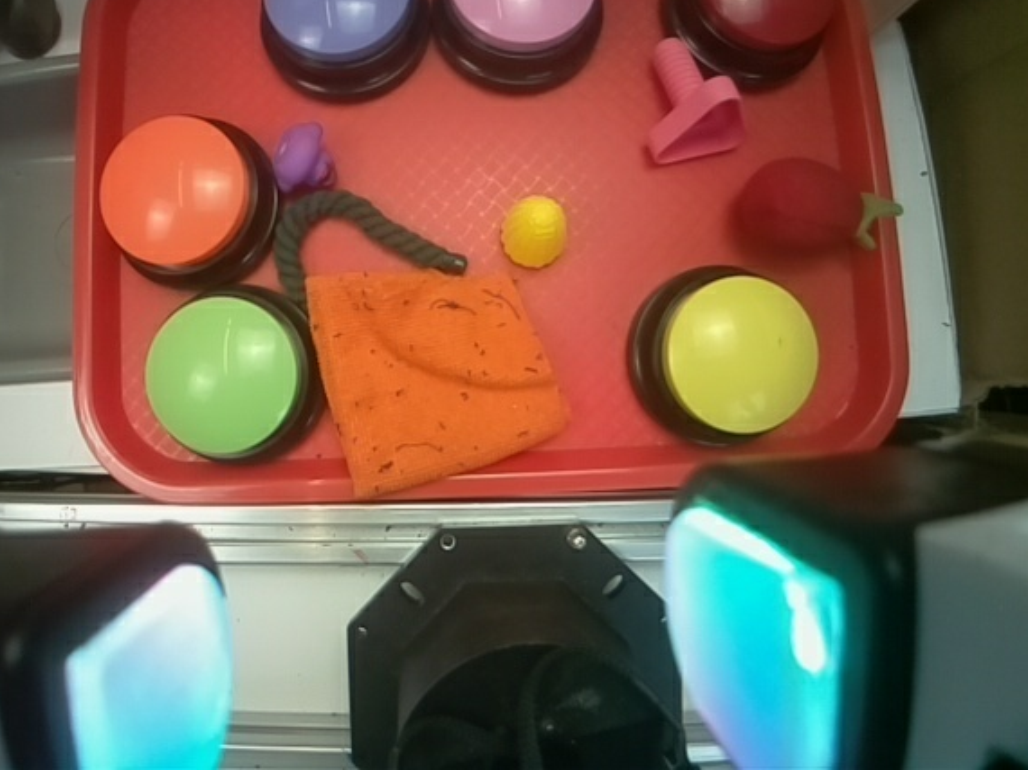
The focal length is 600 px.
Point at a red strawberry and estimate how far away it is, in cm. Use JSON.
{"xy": [801, 208], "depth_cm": 26.5}
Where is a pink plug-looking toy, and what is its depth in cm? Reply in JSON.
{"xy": [695, 112], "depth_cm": 27.4}
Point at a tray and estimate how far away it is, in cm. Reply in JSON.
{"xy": [123, 448], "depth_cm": 28.5}
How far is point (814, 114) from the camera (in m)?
0.31
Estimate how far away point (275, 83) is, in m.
0.30
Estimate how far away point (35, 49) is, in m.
0.30
